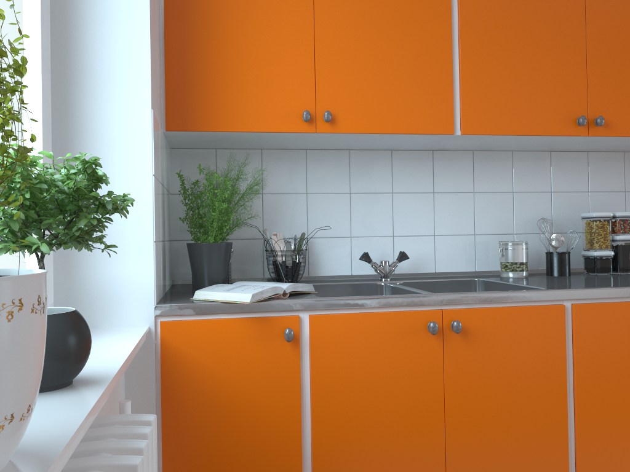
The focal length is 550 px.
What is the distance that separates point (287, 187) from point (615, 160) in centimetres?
154

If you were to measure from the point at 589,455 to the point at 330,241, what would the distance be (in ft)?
3.86

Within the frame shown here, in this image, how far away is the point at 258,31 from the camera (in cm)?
190

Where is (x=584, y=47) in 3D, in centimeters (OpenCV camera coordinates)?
(110, -70, 210)

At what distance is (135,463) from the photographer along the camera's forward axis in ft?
2.59

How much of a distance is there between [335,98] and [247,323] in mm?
872

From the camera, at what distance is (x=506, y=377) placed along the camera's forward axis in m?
1.69

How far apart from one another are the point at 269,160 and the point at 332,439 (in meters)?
1.14

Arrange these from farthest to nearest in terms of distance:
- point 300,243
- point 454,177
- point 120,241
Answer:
point 454,177 → point 300,243 → point 120,241

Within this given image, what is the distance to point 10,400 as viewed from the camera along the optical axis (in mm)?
543

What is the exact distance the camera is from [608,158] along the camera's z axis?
2.51m

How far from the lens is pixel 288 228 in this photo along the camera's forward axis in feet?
7.44

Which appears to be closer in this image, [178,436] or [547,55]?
[178,436]

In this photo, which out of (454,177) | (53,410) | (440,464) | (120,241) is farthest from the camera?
(454,177)

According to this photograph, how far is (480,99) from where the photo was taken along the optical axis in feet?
6.64

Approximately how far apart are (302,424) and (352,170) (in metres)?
1.11

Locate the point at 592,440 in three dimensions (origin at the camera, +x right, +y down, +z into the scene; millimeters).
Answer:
(935, 670, 1733)

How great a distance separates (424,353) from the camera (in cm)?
165

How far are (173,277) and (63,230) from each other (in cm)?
130

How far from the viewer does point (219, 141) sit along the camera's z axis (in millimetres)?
2053

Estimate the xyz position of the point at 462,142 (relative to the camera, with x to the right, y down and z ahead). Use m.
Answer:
(0.66, -0.35, 2.18)

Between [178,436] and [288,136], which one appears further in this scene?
[288,136]

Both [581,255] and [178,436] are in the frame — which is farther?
[581,255]
